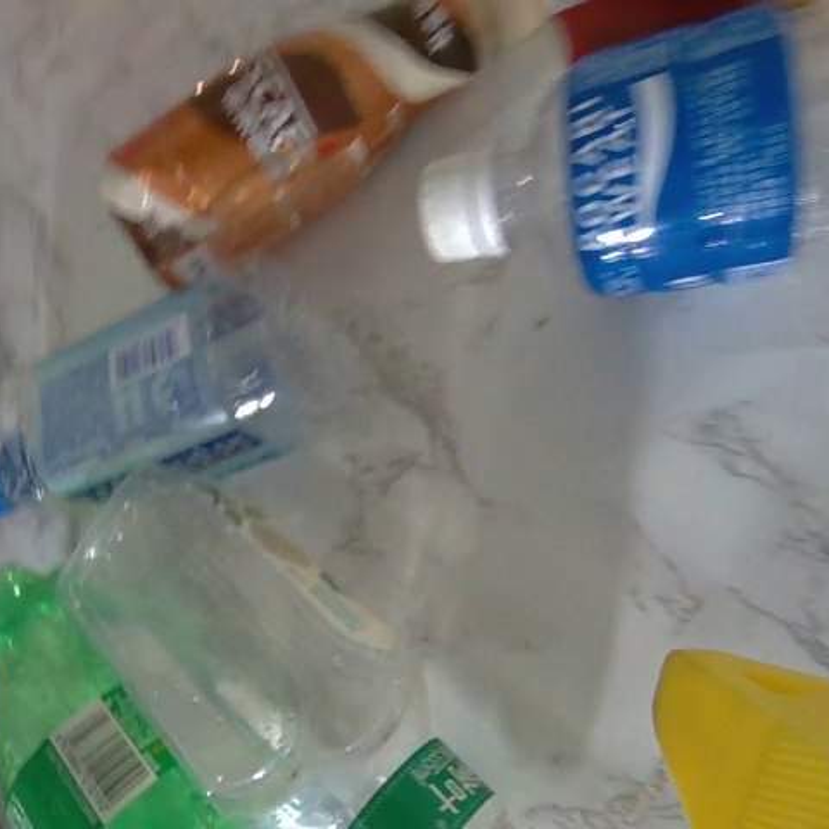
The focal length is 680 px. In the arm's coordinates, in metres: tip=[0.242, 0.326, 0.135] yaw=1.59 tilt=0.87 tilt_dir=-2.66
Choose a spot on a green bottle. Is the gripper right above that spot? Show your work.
Green bottle: pixel (68, 743)
Spot straight below the gripper: (518, 663)
Offset right in the picture ~ -0.113 m
Offset up in the picture ~ -0.022 m
Picture right, in the arm's axes = (cos(yaw), sin(yaw)) = (cos(1.59), sin(1.59)) = (-0.019, 1.000)
Picture up, in the arm's axes = (-sin(yaw), cos(yaw)) = (-1.000, -0.019)
Move = offset right * picture right + offset up * picture up = -0.113 * (-0.019, 1.000) + (-0.022) * (-1.000, -0.019) = (0.024, -0.113) m
New position = tip + move = (0.242, 0.326) + (0.024, -0.113) = (0.266, 0.213) m
Length of the move = sqrt(0.024**2 + (-0.113)**2) = 0.116 m
Lined up (within 0.02 m)? 0.116 >= 0.02, so no
